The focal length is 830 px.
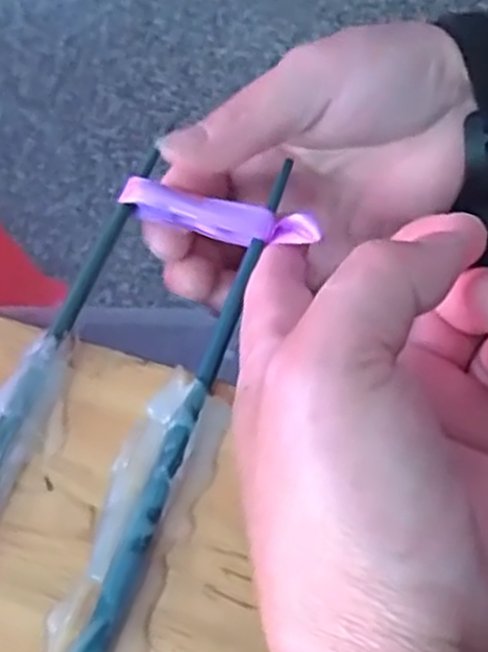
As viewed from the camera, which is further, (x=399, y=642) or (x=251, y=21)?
(x=251, y=21)

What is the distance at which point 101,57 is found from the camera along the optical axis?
1256mm

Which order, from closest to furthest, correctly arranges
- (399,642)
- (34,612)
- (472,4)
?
1. (399,642)
2. (34,612)
3. (472,4)

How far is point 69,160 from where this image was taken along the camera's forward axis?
3.870 ft

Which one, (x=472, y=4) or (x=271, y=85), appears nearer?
(x=271, y=85)

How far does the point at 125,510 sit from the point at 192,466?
2.2cm

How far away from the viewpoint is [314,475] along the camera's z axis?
0.531 ft

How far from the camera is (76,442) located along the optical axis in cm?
24.7

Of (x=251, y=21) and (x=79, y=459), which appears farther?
(x=251, y=21)

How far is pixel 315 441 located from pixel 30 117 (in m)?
1.155

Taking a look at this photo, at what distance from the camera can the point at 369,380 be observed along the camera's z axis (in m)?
0.165

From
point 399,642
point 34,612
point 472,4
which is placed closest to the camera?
point 399,642

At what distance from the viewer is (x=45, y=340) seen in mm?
253

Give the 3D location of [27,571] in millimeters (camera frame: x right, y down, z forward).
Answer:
(-59, 66, 231)

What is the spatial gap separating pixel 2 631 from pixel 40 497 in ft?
0.117

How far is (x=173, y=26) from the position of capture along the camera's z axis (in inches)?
49.90

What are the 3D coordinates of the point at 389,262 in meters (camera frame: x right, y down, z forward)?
(0.032, -0.014, 0.183)

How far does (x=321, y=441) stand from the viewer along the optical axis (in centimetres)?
16.1

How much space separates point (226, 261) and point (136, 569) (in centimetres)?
10.8

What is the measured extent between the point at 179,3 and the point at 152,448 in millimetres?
1182

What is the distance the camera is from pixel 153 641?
220 mm

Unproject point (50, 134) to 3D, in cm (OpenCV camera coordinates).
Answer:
(-28.3, -28.2, 119.8)

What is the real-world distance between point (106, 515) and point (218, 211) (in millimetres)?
101
